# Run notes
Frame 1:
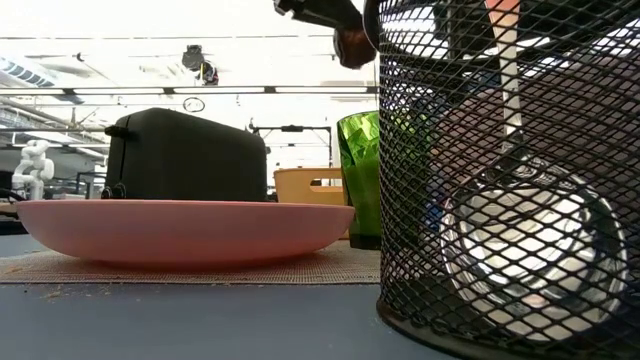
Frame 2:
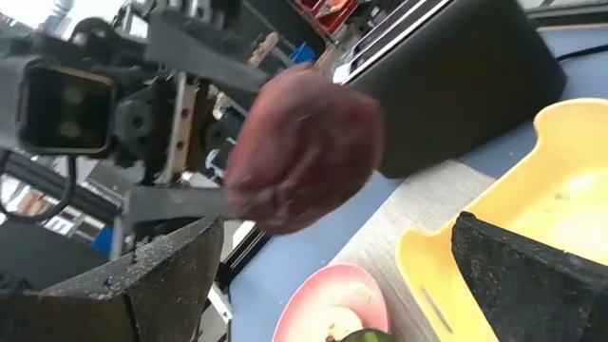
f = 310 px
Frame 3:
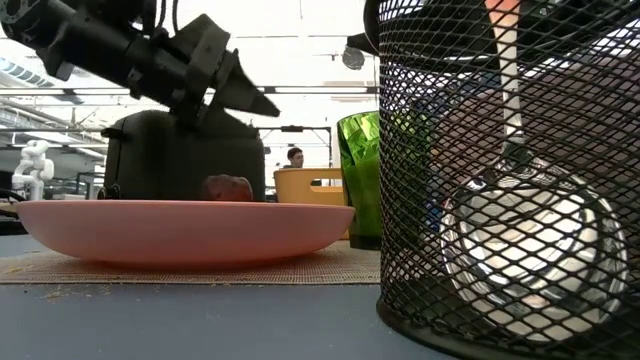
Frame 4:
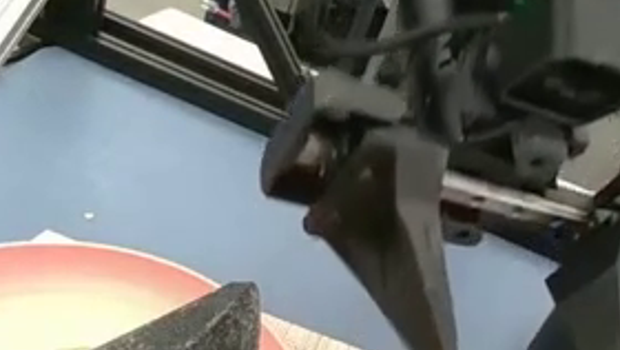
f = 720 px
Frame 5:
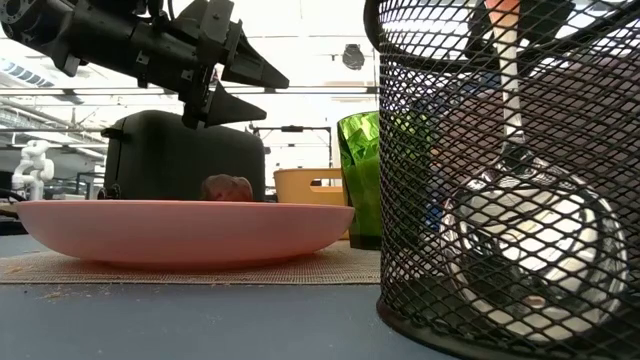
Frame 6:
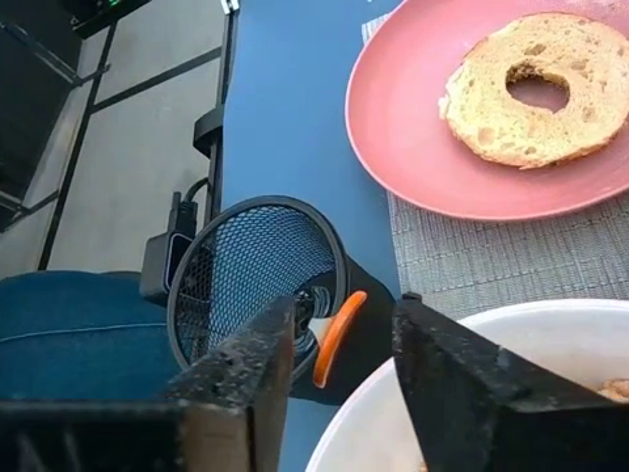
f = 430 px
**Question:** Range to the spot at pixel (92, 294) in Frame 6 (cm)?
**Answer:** 52.4cm

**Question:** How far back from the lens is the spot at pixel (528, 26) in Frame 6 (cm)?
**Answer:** 24.9cm

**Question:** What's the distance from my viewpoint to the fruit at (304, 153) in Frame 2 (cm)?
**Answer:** 11.8cm

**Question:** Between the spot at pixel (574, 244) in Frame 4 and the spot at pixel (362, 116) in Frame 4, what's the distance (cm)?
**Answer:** 12.9cm

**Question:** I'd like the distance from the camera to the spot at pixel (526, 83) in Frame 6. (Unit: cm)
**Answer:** 24.8cm

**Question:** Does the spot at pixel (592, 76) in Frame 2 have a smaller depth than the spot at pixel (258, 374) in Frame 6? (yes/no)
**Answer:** No

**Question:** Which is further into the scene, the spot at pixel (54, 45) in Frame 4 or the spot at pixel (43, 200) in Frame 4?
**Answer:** The spot at pixel (54, 45) in Frame 4

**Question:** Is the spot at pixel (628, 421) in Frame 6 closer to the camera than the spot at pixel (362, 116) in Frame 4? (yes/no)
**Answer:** Yes

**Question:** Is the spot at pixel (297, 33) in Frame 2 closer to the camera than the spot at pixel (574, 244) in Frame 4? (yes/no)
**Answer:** No

